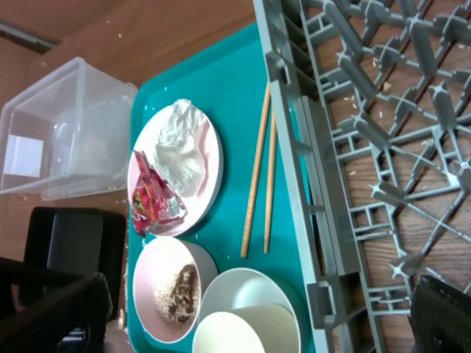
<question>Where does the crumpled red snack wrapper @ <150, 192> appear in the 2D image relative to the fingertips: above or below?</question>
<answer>above</answer>
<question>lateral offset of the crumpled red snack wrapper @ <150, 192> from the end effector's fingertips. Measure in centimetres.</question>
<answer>left by 15.0 cm</answer>
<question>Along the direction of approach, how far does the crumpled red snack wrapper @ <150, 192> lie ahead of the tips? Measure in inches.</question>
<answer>approximately 12.3 in</answer>
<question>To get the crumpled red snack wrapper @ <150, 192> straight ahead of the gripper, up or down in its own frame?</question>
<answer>down</answer>
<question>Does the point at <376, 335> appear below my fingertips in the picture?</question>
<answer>yes</answer>
